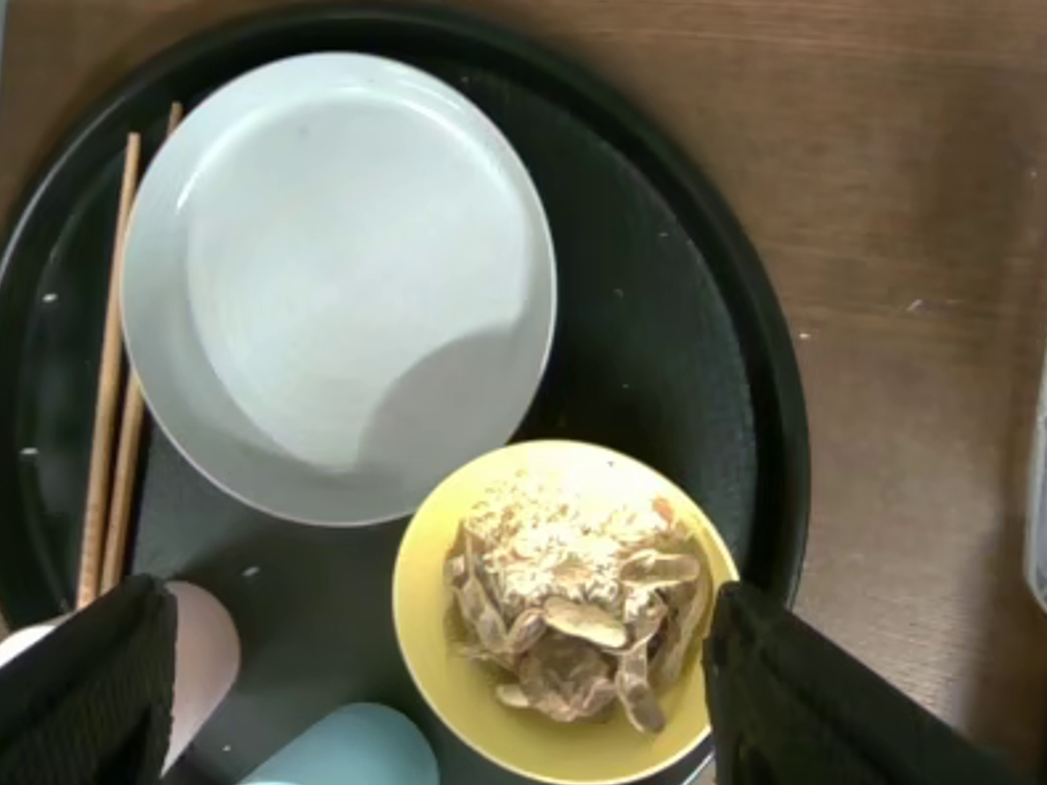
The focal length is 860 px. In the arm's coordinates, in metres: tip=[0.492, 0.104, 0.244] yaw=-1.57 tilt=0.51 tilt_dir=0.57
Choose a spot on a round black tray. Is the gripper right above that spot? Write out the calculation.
Round black tray: at (669, 380)
Going straight down, the gripper lands at: (622, 399)
Offset right in the image ≈ 0.017 m
Offset up in the image ≈ 0.008 m
Image right, in the arm's axes = (cos(yaw), sin(yaw)) = (cos(-1.57), sin(-1.57)) = (0.001, -1.000)
Image up, in the arm's axes = (-sin(yaw), cos(yaw)) = (1.000, 0.001)
Move = offset right × image right + offset up × image up = 0.017 × (0.001, -1.000) + 0.008 × (1.000, 0.001) = (0.008, -0.017) m
Goal = tip + move = (0.492, 0.104) + (0.008, -0.017) = (0.500, 0.087) m
Distance to move = √(0.008² + (-0.017)²) = 0.019 m
Lined up (within 0.02 m)? 0.019 < 0.02, so yes
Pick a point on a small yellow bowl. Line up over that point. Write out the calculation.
Small yellow bowl: at (592, 751)
Going straight down, the gripper lands at: (622, 399)
Offset right in the image ≈ -0.006 m
Offset up in the image ≈ -0.118 m
Image right, in the arm's axes = (cos(yaw), sin(yaw)) = (cos(-1.57), sin(-1.57)) = (0.001, -1.000)
Image up, in the arm's axes = (-sin(yaw), cos(yaw)) = (1.000, 0.001)
Move = offset right × image right + offset up × image up = -0.006 × (0.001, -1.000) + (-0.118) × (1.000, 0.001) = (-0.118, 0.006) m
Goal = tip + move = (0.492, 0.104) + (-0.118, 0.006) = (0.374, 0.110) m
Distance to move = √((-0.118)² + 0.006²) = 0.118 m
Already lined up (within 0.02 m)? 0.118 ≥ 0.02, so no
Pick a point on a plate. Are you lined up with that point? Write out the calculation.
Plate: at (340, 266)
Going straight down, the gripper lands at: (622, 399)
Offset right in the image ≈ -0.115 m
Offset up in the image ≈ 0.051 m
Image right, in the arm's axes = (cos(yaw), sin(yaw)) = (cos(-1.57), sin(-1.57)) = (0.001, -1.000)
Image up, in the arm's axes = (-sin(yaw), cos(yaw)) = (1.000, 0.001)
Move = offset right × image right + offset up × image up = -0.115 × (0.001, -1.000) + 0.051 × (1.000, 0.001) = (0.051, 0.115) m
Goal = tip + move = (0.492, 0.104) + (0.051, 0.115) = (0.543, 0.219) m
Distance to move = √(0.051² + 0.115²) = 0.126 m
Lined up (within 0.02 m)? 0.126 ≥ 0.02, so no
